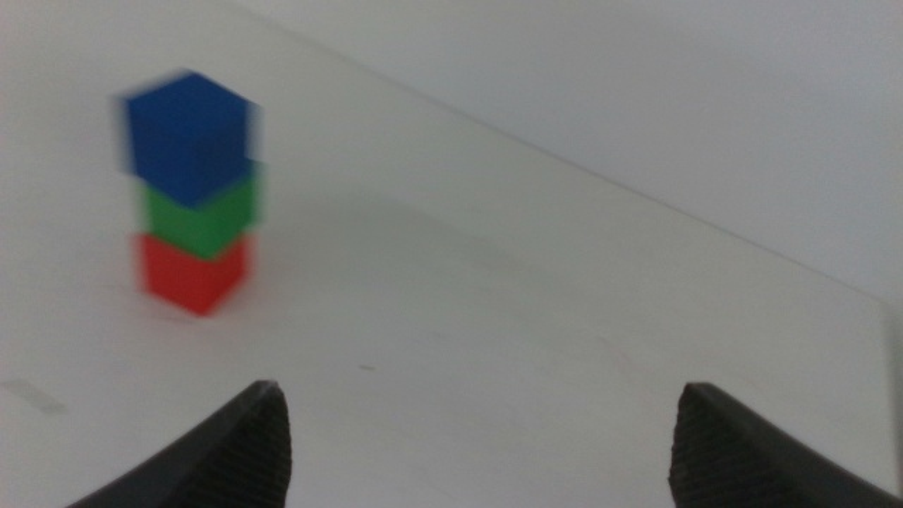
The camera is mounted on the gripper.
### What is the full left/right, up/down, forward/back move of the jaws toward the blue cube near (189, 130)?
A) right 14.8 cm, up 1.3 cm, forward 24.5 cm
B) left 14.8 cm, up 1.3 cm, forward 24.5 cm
B

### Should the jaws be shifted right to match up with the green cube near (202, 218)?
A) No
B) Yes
A

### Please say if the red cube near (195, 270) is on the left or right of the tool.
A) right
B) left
B

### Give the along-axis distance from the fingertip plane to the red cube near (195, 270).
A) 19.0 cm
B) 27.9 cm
B

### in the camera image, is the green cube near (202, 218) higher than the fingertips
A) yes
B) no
A

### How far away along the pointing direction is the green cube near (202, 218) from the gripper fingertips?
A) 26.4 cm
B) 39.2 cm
A

